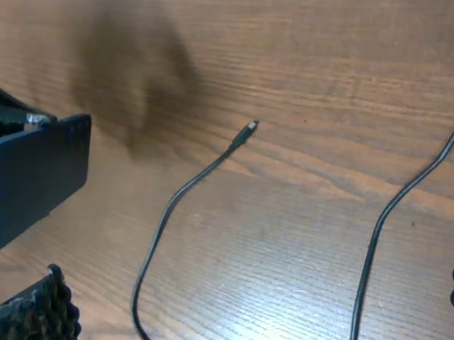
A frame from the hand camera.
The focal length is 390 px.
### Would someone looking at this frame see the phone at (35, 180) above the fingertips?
Yes.

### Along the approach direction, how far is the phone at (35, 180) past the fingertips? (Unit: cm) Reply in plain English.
18.2 cm more.

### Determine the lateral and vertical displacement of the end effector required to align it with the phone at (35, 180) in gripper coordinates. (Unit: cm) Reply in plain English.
Move 16.4 cm left and 6.7 cm down.

